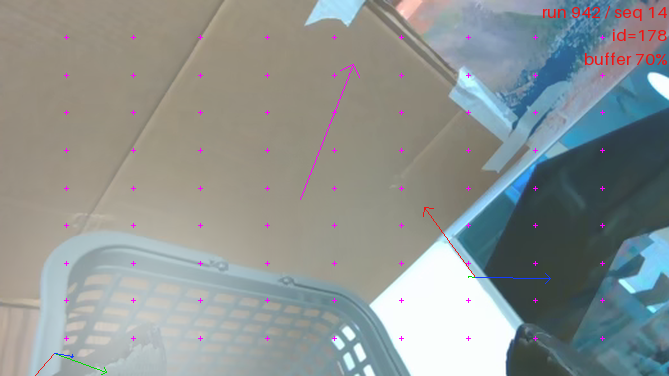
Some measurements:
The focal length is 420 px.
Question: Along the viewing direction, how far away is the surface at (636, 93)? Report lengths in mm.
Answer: 734 millimeters.

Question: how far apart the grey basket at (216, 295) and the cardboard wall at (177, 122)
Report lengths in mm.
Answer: 204 millimeters.

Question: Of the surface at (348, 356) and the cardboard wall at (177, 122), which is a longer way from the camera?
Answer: The surface at (348, 356).

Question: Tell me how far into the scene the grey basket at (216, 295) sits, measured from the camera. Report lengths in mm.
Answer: 479 millimeters.

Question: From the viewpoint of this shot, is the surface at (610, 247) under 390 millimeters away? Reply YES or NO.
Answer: NO.

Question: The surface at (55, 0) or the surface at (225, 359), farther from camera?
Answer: The surface at (225, 359).

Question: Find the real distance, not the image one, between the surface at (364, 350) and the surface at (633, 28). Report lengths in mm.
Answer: 667 millimeters.

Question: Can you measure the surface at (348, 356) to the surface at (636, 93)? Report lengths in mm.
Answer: 671 millimeters.

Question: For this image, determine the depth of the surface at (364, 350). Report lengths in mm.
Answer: 575 millimeters.

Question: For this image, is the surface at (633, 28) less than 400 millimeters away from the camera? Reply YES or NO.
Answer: NO.

